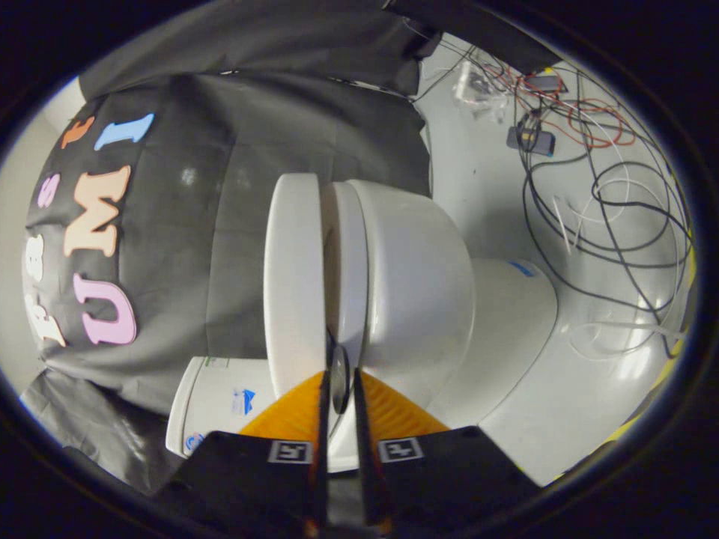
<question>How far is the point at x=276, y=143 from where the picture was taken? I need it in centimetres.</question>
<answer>63.8 centimetres</answer>
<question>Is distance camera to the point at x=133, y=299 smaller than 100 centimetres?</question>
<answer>yes</answer>
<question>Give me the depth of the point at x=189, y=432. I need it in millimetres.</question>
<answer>242 millimetres</answer>
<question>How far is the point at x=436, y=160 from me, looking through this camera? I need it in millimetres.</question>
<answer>674 millimetres</answer>
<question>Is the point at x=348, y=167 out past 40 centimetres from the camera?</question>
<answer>yes</answer>
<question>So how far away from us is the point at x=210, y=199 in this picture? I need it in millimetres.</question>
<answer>601 millimetres</answer>
